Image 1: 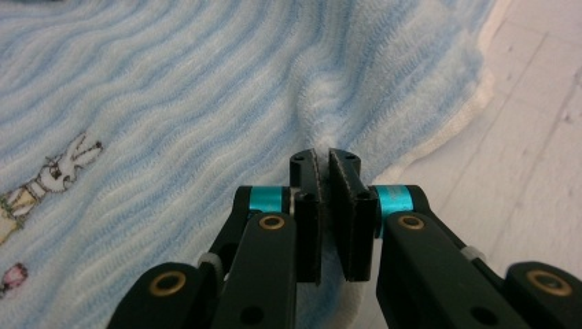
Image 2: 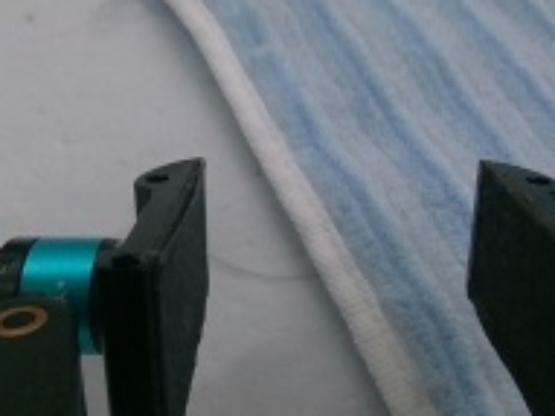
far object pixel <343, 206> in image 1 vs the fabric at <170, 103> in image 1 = fabric at <170, 103> in image 1
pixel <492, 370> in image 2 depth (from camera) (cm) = 12.2
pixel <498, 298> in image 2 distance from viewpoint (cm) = 9.2
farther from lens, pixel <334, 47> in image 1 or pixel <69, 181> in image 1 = pixel <334, 47> in image 1
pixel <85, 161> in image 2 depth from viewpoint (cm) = 13.7
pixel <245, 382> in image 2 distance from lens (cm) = 11.7
